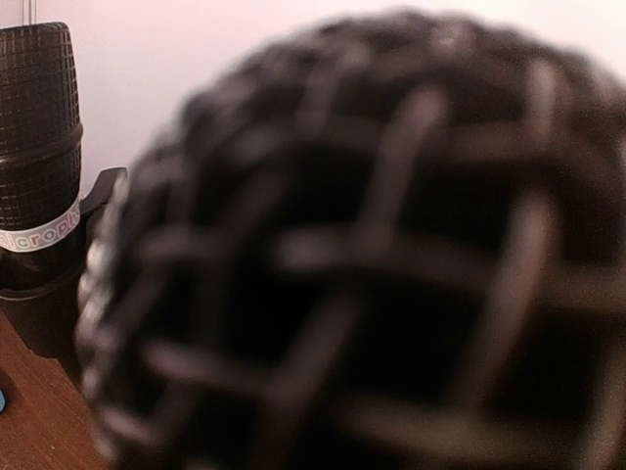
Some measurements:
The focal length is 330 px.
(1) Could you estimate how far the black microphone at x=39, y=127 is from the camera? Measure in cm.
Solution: The black microphone at x=39, y=127 lies at roughly 6.8 cm from the camera.
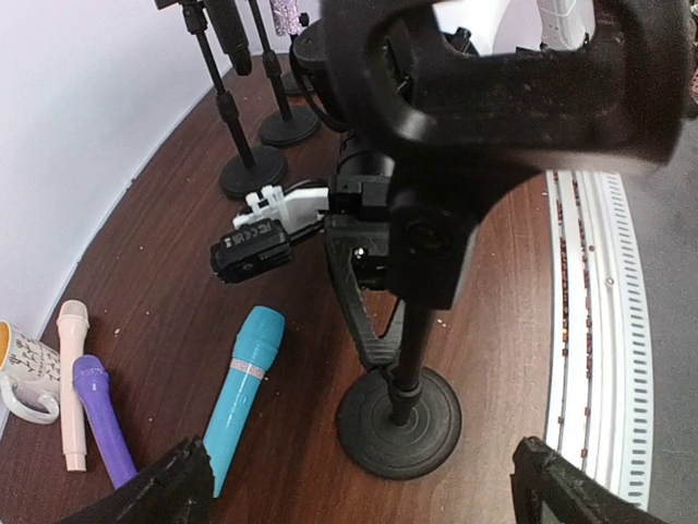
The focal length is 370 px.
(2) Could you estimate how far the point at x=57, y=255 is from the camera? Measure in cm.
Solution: The point at x=57, y=255 lies at roughly 48.3 cm from the camera.
